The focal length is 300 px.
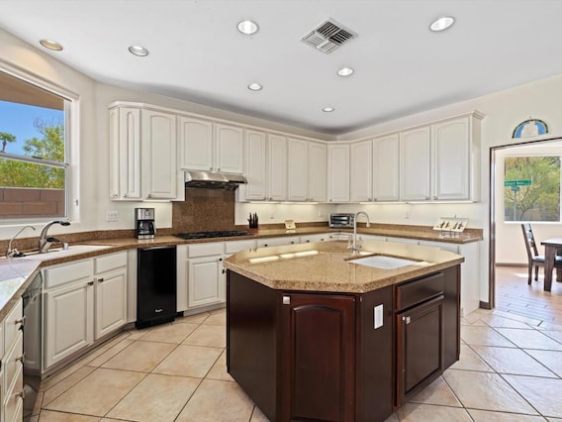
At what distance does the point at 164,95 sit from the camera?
3783mm

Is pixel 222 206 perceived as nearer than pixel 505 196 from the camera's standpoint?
Yes

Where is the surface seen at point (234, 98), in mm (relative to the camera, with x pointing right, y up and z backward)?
(-609, 1481, -3884)

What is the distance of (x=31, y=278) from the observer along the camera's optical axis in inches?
69.0

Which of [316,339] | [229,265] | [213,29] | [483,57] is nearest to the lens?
[316,339]

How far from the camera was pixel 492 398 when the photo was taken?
2043 mm

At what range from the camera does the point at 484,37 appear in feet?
8.04

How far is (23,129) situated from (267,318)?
2.82 metres

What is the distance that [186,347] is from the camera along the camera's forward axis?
2.79 m

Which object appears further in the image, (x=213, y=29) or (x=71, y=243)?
(x=71, y=243)

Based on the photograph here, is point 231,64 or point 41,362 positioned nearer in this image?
point 41,362

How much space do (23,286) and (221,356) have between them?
1631 millimetres

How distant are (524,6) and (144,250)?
150 inches

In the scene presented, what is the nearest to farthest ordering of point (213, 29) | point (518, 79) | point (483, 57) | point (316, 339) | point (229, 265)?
1. point (316, 339)
2. point (229, 265)
3. point (213, 29)
4. point (483, 57)
5. point (518, 79)

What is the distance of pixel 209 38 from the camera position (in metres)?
2.48

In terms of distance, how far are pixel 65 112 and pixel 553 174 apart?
8337 millimetres

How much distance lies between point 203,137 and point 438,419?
3620mm

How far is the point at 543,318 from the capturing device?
3.44 meters

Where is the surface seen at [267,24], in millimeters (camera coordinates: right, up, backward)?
(-106, 1449, -2292)

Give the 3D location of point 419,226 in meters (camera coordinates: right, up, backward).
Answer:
(2.13, -0.24, -4.58)

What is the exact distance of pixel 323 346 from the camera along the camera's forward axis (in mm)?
1584

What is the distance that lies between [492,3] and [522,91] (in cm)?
200

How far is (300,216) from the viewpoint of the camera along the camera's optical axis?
17.6 ft
